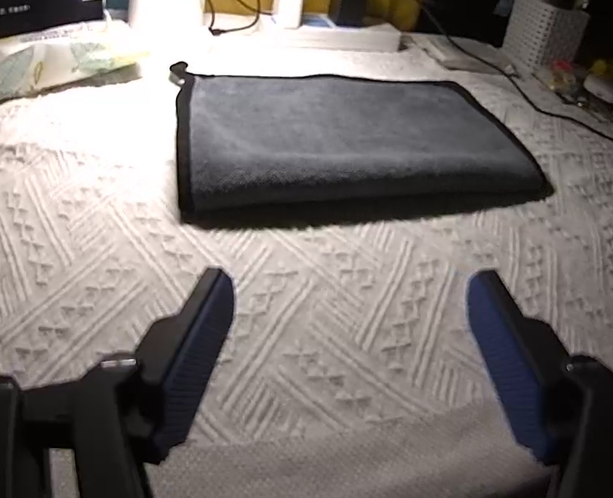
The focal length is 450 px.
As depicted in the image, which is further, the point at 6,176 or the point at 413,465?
the point at 6,176

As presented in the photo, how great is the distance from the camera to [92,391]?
7.3 cm

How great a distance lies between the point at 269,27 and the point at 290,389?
0.431 m

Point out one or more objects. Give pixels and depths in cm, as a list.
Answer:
- towel (349, 143): 33.9 cm
- white textured cloth (59, 248): 23.3 cm
- lamp (168, 2): 42.4 cm

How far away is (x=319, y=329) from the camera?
23.0 centimetres

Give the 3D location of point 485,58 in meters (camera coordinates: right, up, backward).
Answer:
(0.242, 0.254, -0.527)

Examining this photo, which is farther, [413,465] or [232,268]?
[232,268]

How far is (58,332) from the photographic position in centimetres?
19.8

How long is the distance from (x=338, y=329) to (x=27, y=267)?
177mm

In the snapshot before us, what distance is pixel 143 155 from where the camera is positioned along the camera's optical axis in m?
0.307

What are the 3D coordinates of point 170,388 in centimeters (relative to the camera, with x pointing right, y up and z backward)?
(-2.6, -2.7, -8.0)

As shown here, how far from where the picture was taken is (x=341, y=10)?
497 millimetres

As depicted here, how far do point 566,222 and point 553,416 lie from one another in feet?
1.005

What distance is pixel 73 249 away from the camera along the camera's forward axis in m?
0.236

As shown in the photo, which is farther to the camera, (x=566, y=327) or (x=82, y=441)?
(x=566, y=327)

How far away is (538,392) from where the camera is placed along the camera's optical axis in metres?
0.072

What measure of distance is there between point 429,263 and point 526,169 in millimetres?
143

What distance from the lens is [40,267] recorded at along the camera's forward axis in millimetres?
221
